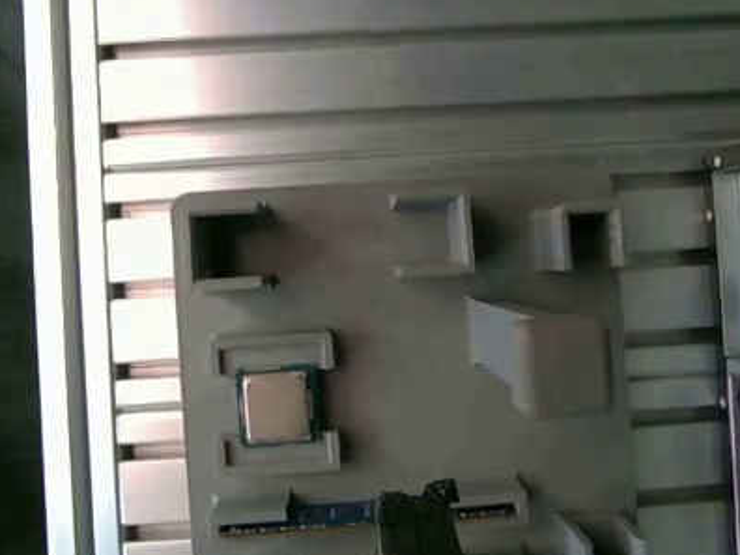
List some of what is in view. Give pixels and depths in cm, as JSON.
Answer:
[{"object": "grey holder tray", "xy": [389, 339], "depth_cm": 36.7}]

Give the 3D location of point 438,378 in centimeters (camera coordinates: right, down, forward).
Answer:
(3.3, 4.9, 36.8)

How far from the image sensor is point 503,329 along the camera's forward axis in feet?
0.962

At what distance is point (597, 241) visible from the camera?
13.85 inches

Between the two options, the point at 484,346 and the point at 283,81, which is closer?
the point at 484,346

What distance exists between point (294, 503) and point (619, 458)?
0.162 m

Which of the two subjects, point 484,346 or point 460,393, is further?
point 460,393

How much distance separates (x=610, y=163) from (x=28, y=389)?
3.638 ft

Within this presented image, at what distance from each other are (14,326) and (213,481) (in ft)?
3.247

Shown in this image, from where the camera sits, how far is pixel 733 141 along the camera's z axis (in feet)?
1.232

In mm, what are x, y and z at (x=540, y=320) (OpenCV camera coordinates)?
(53, 13, 231)

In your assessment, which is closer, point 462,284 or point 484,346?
point 484,346

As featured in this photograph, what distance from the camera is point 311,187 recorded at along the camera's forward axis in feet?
1.195

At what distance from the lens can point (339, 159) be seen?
0.372 meters

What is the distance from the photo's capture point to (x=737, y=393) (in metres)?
0.361

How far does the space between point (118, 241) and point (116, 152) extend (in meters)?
0.045

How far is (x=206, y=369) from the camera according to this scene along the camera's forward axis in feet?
1.197

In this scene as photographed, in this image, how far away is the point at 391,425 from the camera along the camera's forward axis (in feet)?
1.207
